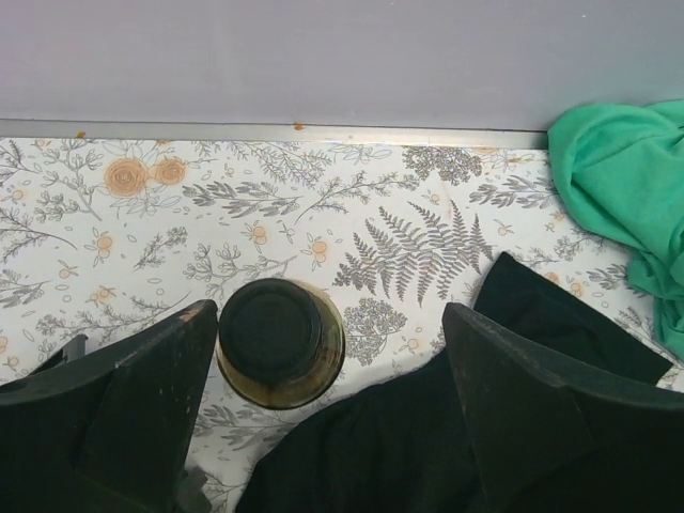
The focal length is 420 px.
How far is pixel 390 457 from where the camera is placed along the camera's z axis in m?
0.308

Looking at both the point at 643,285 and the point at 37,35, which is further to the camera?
the point at 643,285

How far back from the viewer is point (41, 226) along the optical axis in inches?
14.78

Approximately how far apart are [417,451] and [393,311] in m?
0.122

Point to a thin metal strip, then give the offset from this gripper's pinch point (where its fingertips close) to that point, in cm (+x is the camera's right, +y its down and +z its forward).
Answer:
(321,133), offset (-1.2, -15.0, 28.4)

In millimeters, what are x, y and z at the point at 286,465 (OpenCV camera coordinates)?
(-35, 153, 310)

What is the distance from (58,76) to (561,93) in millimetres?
462

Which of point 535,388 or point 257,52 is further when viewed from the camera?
point 257,52

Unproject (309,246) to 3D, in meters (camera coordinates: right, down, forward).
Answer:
(-0.022, -0.013, 0.390)

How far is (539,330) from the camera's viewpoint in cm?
35.2

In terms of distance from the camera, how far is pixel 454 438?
0.306 m

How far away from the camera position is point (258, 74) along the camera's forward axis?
0.367 m

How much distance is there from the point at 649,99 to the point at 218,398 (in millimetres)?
502

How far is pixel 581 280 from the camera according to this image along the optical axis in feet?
1.320

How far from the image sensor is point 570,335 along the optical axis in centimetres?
34.3

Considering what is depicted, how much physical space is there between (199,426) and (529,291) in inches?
12.20

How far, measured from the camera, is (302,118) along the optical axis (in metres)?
0.428

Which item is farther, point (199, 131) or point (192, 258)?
point (199, 131)
